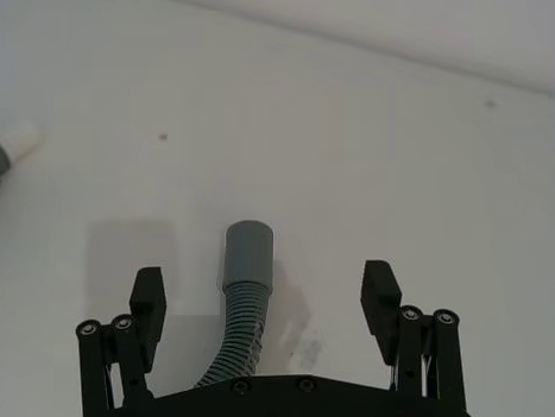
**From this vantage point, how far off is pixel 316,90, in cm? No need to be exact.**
38 cm

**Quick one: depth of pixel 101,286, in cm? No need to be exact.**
26 cm

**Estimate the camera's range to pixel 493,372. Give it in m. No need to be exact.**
0.27 m

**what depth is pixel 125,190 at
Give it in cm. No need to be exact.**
29 cm

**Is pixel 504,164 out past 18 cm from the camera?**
yep

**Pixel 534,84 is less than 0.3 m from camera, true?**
nope

